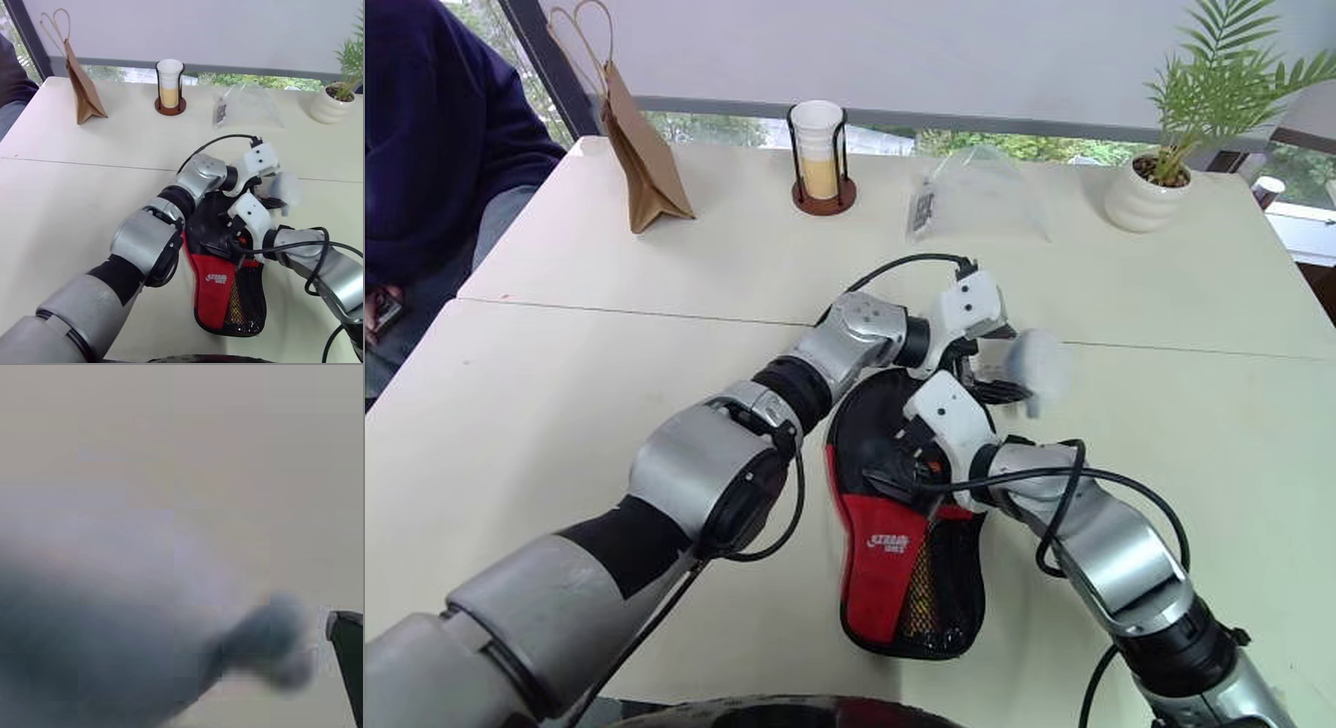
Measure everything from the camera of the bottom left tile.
### Measure how far the surface at <56, 637> and the blurred pale grey pom-pom at <78, 617> are from each other. [mm] Answer in a sentence.
Between the surface at <56, 637> and the blurred pale grey pom-pom at <78, 617>, the distance is 6 millimeters.

### At what distance from the camera does the blurred pale grey pom-pom at <78, 617> appear in mm? Answer in a sentence.
The picture puts the blurred pale grey pom-pom at <78, 617> at a depth of 105 millimeters.

### Could you estimate how far the surface at <50, 600> is from the camera in mm? Answer in a sentence.
The camera sees the surface at <50, 600> at a depth of 105 millimeters.

### how far away is the surface at <123, 600> from the surface at <78, 640>
[mm] Answer in a sentence.
The real-world distance between the surface at <78, 640> and the surface at <123, 600> is approximately 11 millimeters.

### So how far away from us is the surface at <92, 694> in this picture in mm? Answer in a sentence.
The camera is separated from the surface at <92, 694> by 118 millimeters.

